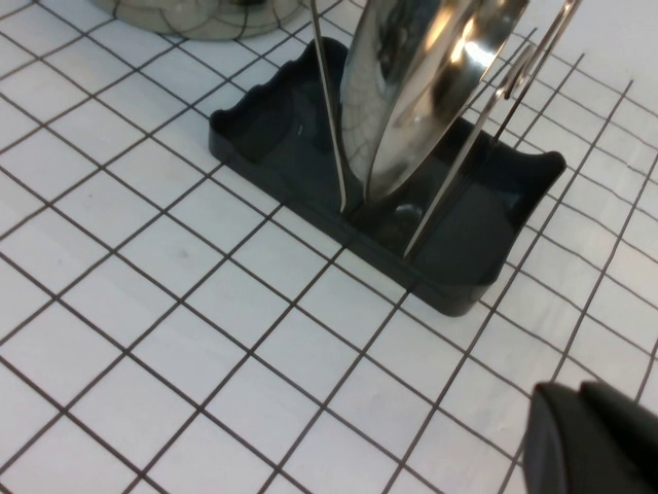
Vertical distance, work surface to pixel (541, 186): 0.017 meters
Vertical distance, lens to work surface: 0.300 meters
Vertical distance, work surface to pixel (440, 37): 0.164 meters
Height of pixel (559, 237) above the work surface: 0.000 meters
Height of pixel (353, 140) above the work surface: 0.103 meters
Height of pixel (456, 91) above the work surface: 0.135 meters
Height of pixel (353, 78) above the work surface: 0.130 meters
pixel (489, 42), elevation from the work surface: 0.157 meters
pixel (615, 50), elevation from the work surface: 0.018 meters
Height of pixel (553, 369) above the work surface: 0.000 meters
